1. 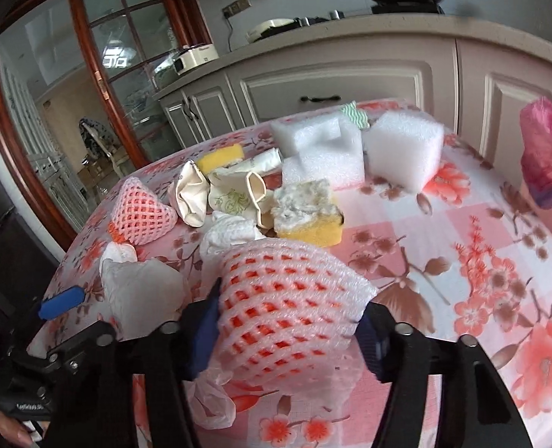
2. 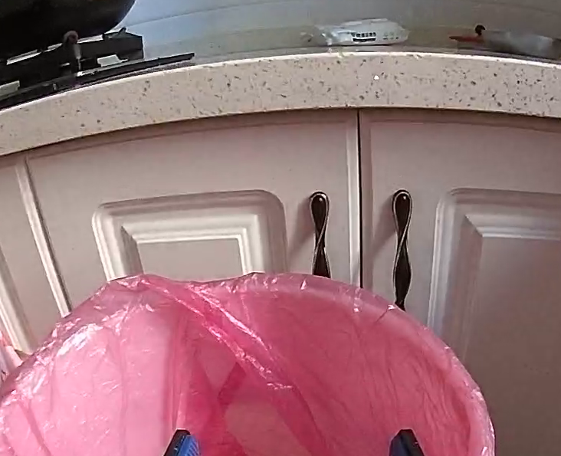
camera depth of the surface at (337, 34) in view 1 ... 38 centimeters.
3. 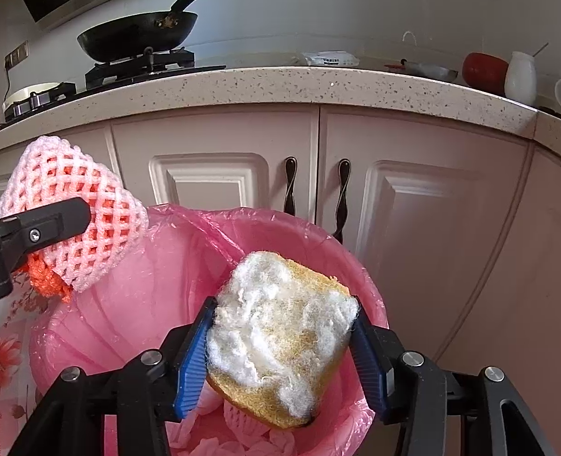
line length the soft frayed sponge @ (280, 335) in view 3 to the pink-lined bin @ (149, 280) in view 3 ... 20 centimeters.
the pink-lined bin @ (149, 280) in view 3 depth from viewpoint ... 25 centimeters.
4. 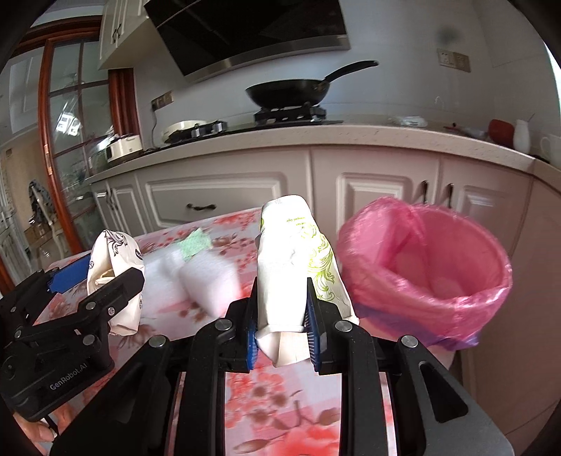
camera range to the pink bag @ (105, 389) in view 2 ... 26 centimeters.
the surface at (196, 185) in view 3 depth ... 37 centimeters.
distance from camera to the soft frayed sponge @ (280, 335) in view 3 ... 10 centimeters.
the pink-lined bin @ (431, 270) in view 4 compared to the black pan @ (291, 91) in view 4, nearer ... The pink-lined bin.
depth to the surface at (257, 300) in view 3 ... 10 centimeters.
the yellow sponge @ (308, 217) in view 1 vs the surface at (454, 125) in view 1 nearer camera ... The yellow sponge @ (308, 217) in view 1.
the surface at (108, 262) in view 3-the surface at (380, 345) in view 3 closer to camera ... The surface at (380, 345) in view 3.
